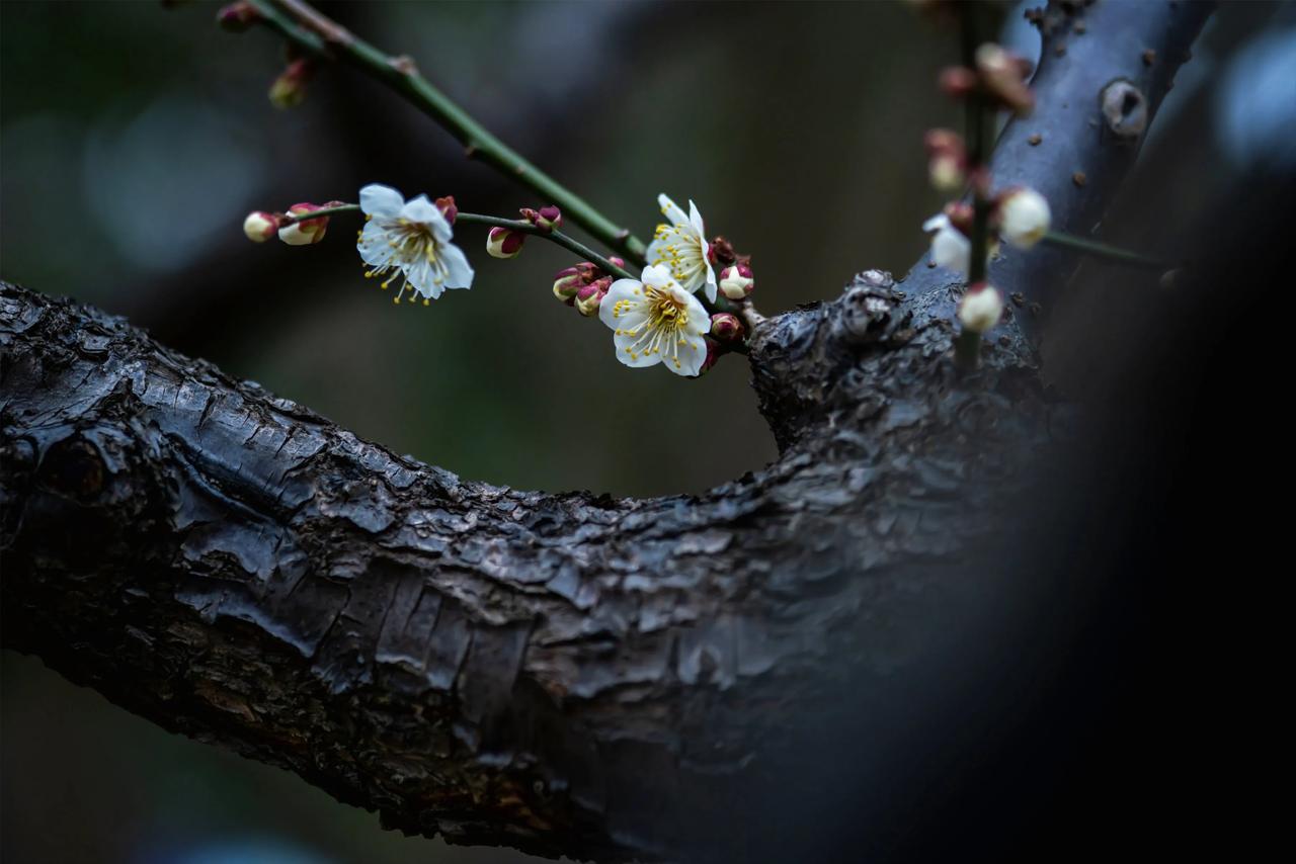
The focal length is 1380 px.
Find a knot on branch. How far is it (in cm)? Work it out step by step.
Location: (824, 351)
Edges: (761, 410), (894, 285)
Size in pixels = √((894 - 761)² + (410 - 285)²) = 183 px
Physical size ≈ 3.6 cm
Depth = focal length × physical size / size in pixels = 1380 × 3.6 / 183 = 27.1 cm
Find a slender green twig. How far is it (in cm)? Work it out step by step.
Location: (487, 222)
Edges: (280, 217), (633, 276)
Size in pixels = √((633 - 280)² + (276 - 217)²) = 358 px
Physical size ≈ 7.2 cm
Depth = focal length × physical size / size in pixels = 1380 × 7.2 / 358 = 27.8 cm
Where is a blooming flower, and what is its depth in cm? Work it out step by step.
Location: (410, 244)
Edges: (360, 189), (454, 286)
Size in pixels = √((454 - 360)² + (286 - 189)²) = 135 px
Physical size ≈ 2.7 cm
Depth = focal length × physical size / size in pixels = 1380 × 2.7 / 135 = 27.6 cm
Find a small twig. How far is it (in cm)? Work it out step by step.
Location: (1103, 250)
Edges: (1044, 236), (1169, 267)
Size in pixels = √((1169 - 1044)² + (267 - 236)²) = 129 px
Physical size ≈ 2.2 cm
Depth = focal length × physical size / size in pixels = 1380 × 2.2 / 129 = 23.5 cm
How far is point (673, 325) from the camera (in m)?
0.289
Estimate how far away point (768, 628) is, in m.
0.241
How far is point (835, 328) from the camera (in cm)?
26.8
